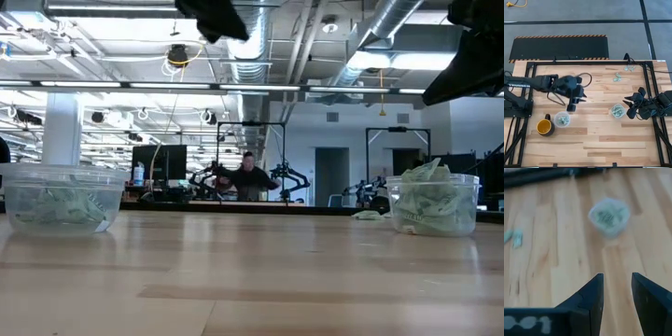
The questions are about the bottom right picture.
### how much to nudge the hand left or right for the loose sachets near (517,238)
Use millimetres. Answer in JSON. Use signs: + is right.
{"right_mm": -255}

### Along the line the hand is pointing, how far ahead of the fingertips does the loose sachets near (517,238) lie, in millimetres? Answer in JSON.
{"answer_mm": 308}

